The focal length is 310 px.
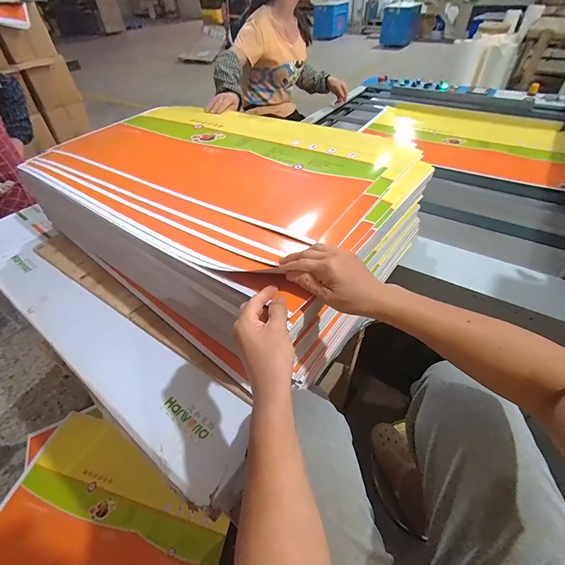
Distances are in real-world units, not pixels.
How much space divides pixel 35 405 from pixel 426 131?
2.059m

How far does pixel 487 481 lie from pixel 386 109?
1456 millimetres

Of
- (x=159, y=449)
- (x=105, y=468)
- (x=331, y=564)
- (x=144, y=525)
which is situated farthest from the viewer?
(x=105, y=468)

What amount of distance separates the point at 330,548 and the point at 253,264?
34.7cm

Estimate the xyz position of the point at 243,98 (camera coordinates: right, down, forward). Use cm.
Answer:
(-17.9, -84.7, 142.4)

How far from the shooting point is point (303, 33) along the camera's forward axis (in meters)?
1.326

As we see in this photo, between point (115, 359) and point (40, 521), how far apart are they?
3.181ft

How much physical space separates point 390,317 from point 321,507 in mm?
223

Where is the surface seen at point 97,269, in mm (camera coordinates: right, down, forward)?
(-444, -31, 743)

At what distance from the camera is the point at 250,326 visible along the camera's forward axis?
337 mm

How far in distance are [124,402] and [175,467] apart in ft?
0.476

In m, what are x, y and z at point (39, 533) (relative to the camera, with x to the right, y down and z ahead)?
(-0.809, 0.836, 1.034)

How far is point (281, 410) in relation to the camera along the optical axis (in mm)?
315

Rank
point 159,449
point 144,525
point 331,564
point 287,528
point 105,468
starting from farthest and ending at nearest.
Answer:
point 105,468
point 144,525
point 159,449
point 331,564
point 287,528

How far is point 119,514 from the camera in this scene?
3.456ft

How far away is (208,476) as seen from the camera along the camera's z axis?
0.441 m

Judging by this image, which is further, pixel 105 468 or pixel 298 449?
pixel 105 468

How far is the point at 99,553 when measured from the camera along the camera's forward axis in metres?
0.994

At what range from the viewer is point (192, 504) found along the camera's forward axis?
43.1 centimetres

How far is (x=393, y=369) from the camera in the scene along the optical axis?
122.9 cm

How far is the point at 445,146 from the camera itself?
1.221 meters

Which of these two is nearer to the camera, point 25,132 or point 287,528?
point 287,528

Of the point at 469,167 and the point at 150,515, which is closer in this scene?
the point at 150,515
